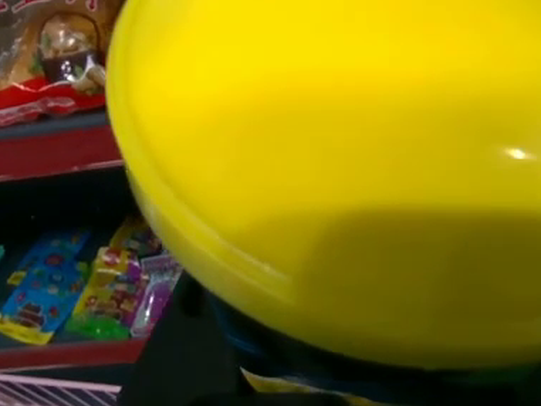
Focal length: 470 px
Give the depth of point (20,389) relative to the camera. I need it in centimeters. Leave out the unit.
53

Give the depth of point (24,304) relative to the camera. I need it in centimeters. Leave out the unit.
80

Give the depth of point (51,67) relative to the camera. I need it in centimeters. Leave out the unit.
46

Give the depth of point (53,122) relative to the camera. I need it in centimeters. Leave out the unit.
45

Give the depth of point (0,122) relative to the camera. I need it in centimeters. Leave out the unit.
48

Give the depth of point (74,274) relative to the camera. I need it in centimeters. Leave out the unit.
84

